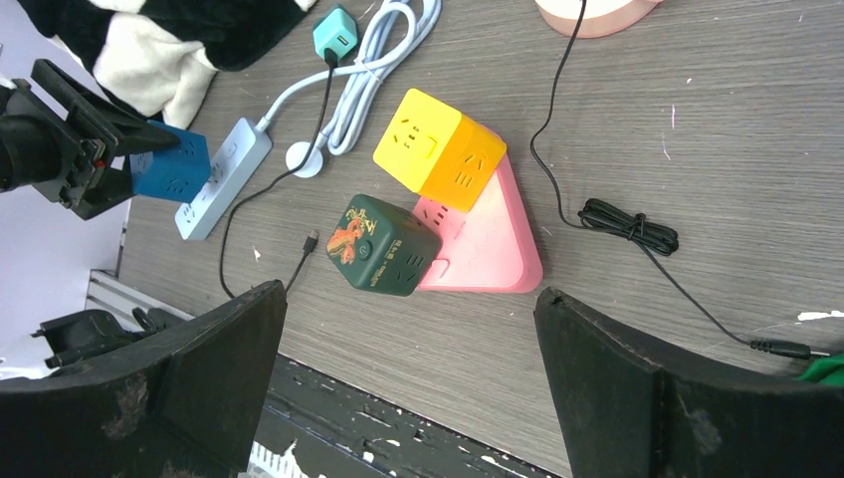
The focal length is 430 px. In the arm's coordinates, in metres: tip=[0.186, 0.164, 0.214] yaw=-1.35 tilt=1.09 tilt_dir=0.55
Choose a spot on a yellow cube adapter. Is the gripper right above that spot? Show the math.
Yellow cube adapter: at (438, 151)
Spot straight below the gripper: (557, 297)
Error right in the picture ≈ -0.047 m
Error up in the picture ≈ 0.092 m
Picture right, in the arm's axes = (cos(yaw), sin(yaw)) = (cos(-1.35), sin(-1.35)) = (0.219, -0.976)
Picture up, in the arm's axes = (-sin(yaw), cos(yaw)) = (0.976, 0.219)
Move = error right * picture right + error up * picture up = -0.047 * (0.219, -0.976) + 0.092 * (0.976, 0.219) = (0.079, 0.066) m
Goal = tip + move = (0.186, 0.164) + (0.079, 0.066) = (0.265, 0.230) m
Distance to move = sqrt(0.079^2 + 0.066^2) = 0.103 m
Lined up (within 0.02 m)? 0.103 >= 0.02, so no
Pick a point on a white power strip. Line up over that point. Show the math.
White power strip: at (241, 153)
Spot straight below the gripper: (557, 297)
Error right in the picture ≈ -0.337 m
Error up in the picture ≈ 0.163 m
Picture right, in the arm's axes = (cos(yaw), sin(yaw)) = (cos(-1.35), sin(-1.35)) = (0.219, -0.976)
Picture up, in the arm's axes = (-sin(yaw), cos(yaw)) = (0.976, 0.219)
Move = error right * picture right + error up * picture up = -0.337 * (0.219, -0.976) + 0.163 * (0.976, 0.219) = (0.085, 0.365) m
Goal = tip + move = (0.186, 0.164) + (0.085, 0.365) = (0.271, 0.529) m
Distance to move = sqrt(0.085^2 + 0.365^2) = 0.375 m
Lined up before moving (within 0.02 m)? 0.375 >= 0.02, so no
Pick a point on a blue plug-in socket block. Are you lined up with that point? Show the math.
Blue plug-in socket block: at (171, 171)
Spot straight below the gripper: (557, 297)
Error right in the picture ≈ -0.358 m
Error up in the picture ≈ 0.128 m
Picture right, in the arm's axes = (cos(yaw), sin(yaw)) = (cos(-1.35), sin(-1.35)) = (0.219, -0.976)
Picture up, in the arm's axes = (-sin(yaw), cos(yaw)) = (0.976, 0.219)
Move = error right * picture right + error up * picture up = -0.358 * (0.219, -0.976) + 0.128 * (0.976, 0.219) = (0.047, 0.377) m
Goal = tip + move = (0.186, 0.164) + (0.047, 0.377) = (0.233, 0.541) m
Distance to move = sqrt(0.047^2 + 0.377^2) = 0.380 m
Lined up (within 0.02 m)? 0.380 >= 0.02, so no
